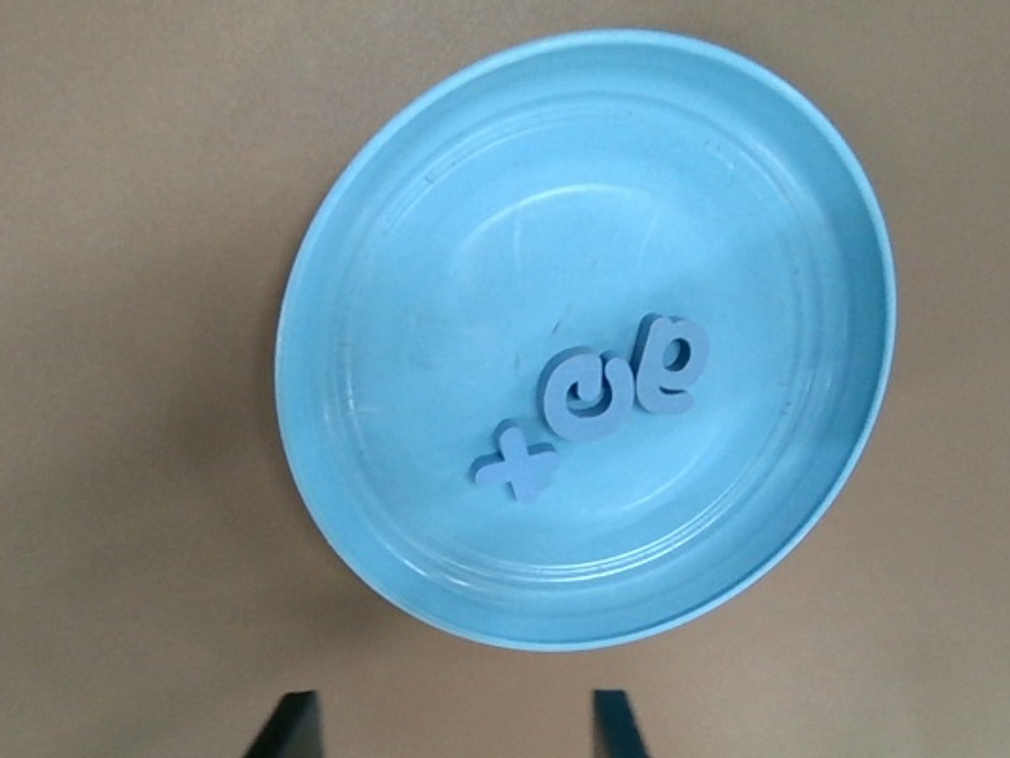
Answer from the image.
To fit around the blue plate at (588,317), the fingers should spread 194 millimetres.
